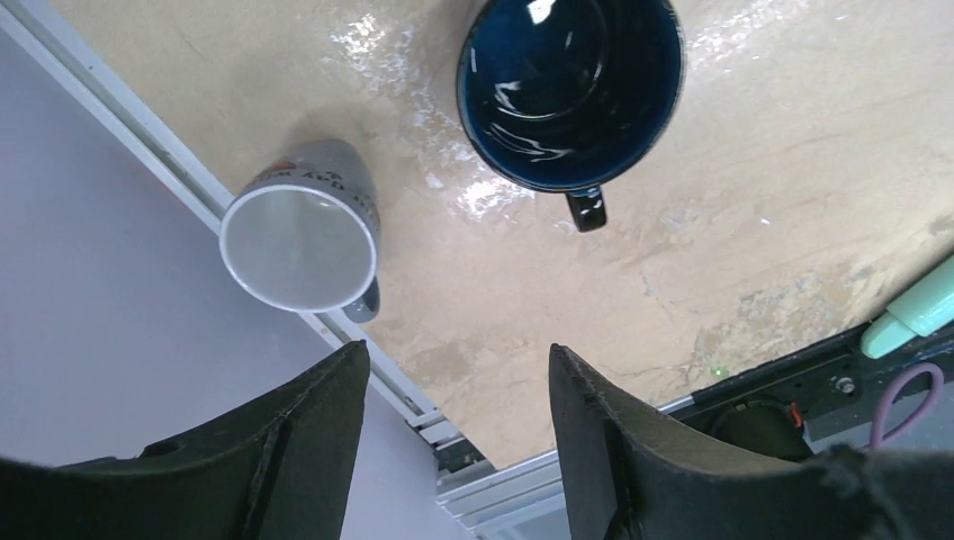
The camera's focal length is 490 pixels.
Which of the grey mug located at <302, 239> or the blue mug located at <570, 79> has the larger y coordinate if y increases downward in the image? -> the grey mug
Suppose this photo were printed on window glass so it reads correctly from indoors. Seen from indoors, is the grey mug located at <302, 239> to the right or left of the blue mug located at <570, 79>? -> left
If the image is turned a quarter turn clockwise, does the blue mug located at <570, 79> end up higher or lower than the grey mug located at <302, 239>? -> lower
